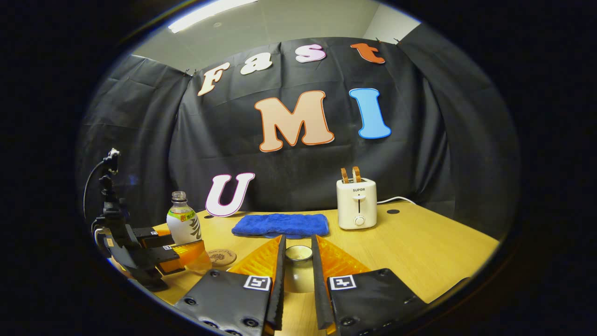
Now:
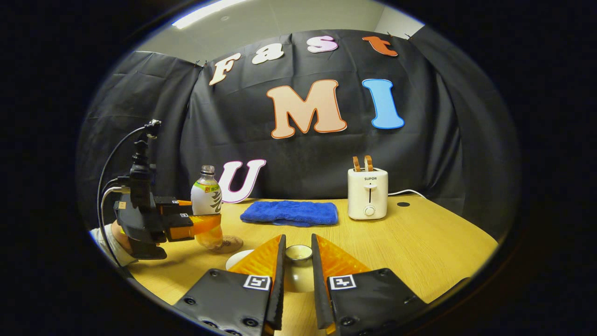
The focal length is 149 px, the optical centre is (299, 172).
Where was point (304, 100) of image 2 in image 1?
[291, 112]
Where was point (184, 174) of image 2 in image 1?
[174, 187]
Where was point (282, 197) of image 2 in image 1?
[272, 209]
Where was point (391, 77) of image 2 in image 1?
[378, 85]
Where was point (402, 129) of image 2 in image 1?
[389, 138]
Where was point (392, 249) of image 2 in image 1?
[384, 256]
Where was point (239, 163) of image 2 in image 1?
[228, 177]
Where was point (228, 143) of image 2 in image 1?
[216, 157]
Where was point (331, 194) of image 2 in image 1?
[321, 205]
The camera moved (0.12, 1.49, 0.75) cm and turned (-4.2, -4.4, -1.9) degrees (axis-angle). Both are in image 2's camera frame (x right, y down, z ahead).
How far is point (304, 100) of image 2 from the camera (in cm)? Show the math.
In image 1: (291, 112)
Lens distortion: too large to triangulate
Estimated depth ≈ 69.9 cm
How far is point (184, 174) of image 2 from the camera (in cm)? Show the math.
In image 1: (174, 187)
Lens distortion: too large to triangulate
Estimated depth ≈ 97.3 cm
